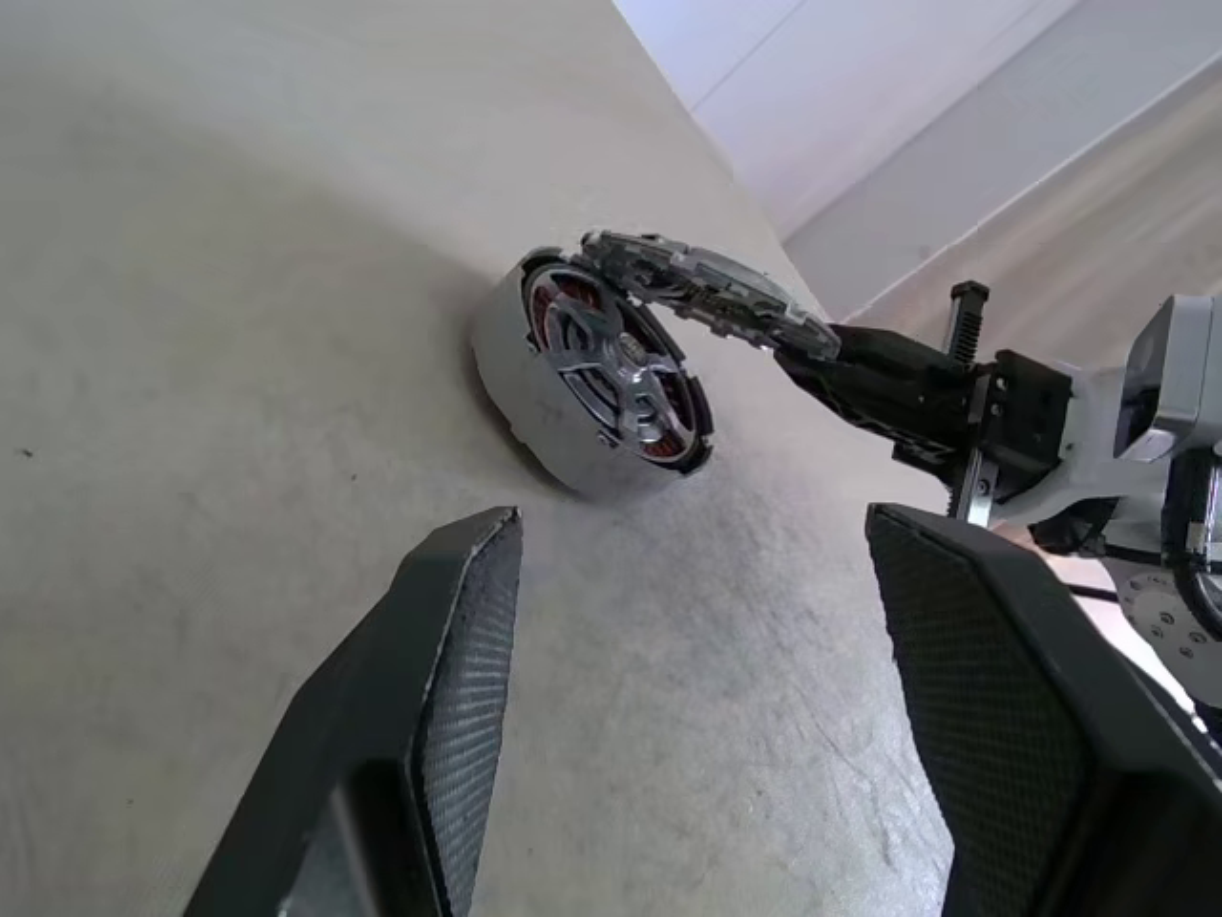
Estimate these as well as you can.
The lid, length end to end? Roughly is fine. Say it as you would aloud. ten centimetres
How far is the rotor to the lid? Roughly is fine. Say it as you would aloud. four centimetres
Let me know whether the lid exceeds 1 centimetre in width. yes
